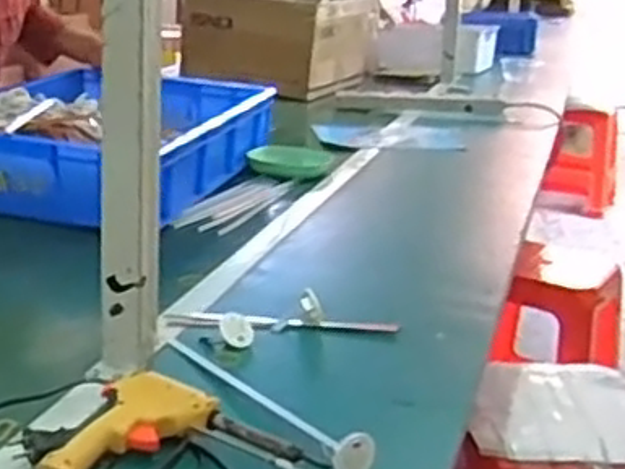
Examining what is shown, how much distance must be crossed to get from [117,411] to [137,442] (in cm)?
3.2

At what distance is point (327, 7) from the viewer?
2546 millimetres

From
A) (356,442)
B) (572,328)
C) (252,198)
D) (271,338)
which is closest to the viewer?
(356,442)

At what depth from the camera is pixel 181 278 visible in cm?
124.7

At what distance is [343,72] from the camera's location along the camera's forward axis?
2.787 meters

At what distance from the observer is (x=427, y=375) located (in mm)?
1005

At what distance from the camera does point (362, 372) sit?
3.344 ft

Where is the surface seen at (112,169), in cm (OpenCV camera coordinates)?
(-18.5, -6.0, 89.3)

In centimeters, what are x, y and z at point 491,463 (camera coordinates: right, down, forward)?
(23.7, 30.6, 135.7)

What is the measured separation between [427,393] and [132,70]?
415 mm

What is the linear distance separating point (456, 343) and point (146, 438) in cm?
40.4

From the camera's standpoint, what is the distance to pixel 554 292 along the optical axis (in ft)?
7.152

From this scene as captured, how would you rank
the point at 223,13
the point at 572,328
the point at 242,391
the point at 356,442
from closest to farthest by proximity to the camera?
1. the point at 356,442
2. the point at 242,391
3. the point at 572,328
4. the point at 223,13

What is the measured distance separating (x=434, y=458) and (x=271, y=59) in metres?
1.880

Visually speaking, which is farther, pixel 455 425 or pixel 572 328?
pixel 572 328

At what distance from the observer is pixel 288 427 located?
0.861m

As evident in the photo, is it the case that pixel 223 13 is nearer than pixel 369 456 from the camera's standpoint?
No

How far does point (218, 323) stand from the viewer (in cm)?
103.2

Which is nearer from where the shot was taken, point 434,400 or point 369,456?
point 369,456

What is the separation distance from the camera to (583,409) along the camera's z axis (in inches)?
57.07

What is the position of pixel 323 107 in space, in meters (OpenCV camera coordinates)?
(0.027, -0.328, 2.542)

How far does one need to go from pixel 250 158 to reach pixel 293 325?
76.6 centimetres

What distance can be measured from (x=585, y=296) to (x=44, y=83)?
47.53 inches
